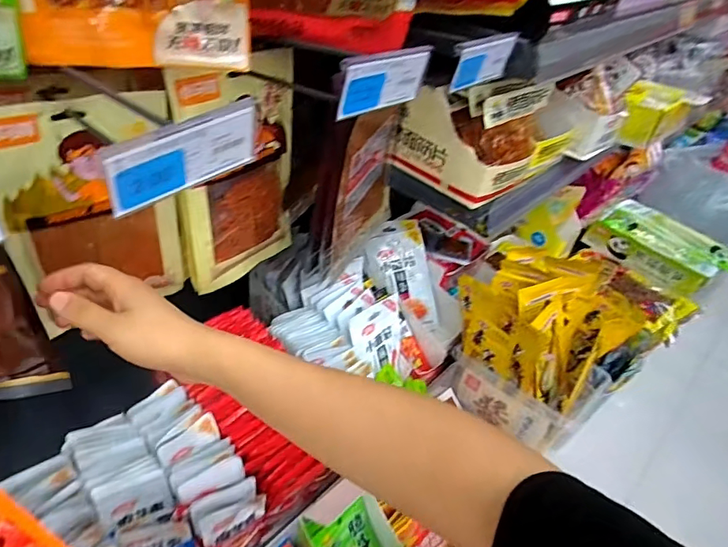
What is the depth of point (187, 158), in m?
0.278
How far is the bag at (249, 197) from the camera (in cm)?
55.8
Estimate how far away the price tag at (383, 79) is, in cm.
37.2
